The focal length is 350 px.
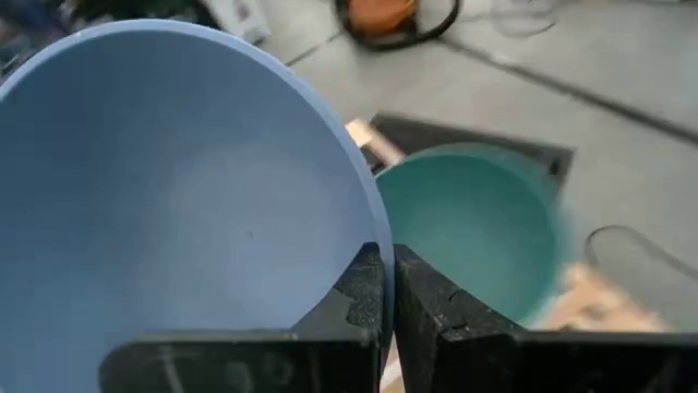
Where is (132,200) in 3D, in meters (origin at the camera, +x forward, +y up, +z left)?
(0.145, -0.001, 0.091)

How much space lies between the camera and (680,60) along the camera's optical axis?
67.61 inches

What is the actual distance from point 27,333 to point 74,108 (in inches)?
3.33

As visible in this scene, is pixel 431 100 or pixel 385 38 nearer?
pixel 431 100

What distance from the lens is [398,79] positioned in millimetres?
2221

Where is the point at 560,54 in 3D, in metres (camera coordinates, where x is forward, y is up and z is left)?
(1.971, 0.812, -1.168)

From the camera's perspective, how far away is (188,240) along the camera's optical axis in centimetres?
14.9

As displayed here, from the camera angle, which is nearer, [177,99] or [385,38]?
[177,99]

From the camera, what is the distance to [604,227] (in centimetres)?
131.1

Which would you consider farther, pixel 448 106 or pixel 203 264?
pixel 448 106

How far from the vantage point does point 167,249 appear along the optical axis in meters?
0.150

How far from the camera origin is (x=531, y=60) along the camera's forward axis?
2.002m

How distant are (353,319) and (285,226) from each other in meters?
0.081

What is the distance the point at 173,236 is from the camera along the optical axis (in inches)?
5.88

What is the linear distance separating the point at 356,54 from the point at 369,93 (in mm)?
504

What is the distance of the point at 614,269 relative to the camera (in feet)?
3.982

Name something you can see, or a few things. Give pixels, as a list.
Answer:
- teal bowl (469, 223)

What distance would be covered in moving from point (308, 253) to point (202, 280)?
5.1 cm
